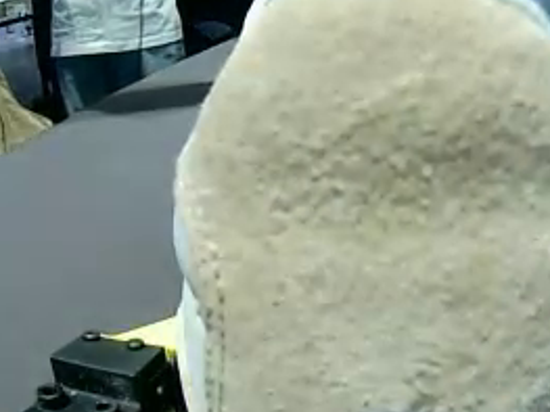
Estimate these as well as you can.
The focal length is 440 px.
Prompt: Give me the depth of the point at 34,195. Give it in millimeters. No need to be exact. Say it as you would aloud.
Response: Two hundred eighty-three millimetres.

Prompt: Depth-wise, which is further back, the point at 155,103 or the point at 67,385?
Response: The point at 155,103.

Prompt: In this image, which is closer: the point at 134,74 or the point at 153,185?
Response: The point at 153,185.

Prompt: the point at 507,237 further from lens than the point at 84,124
(yes/no)
Response: No.

Prompt: Between the point at 153,185 and the point at 34,195, how far is it in millimeters? No need to be exact. Say it as you would aloud.
Response: Ninety-three millimetres.

Prompt: How much is the distance from the point at 155,103 to the point at 507,237 in millimeters? No need to be exact. Say it as you would aloud.
Response: Four hundred fifty-four millimetres.

Prompt: I'd like to know the distance between the point at 67,385 and the point at 84,124. Give it in millimeters. No need to be exact. Say it as you would aloud.
Response: Three hundred eighty-eight millimetres.

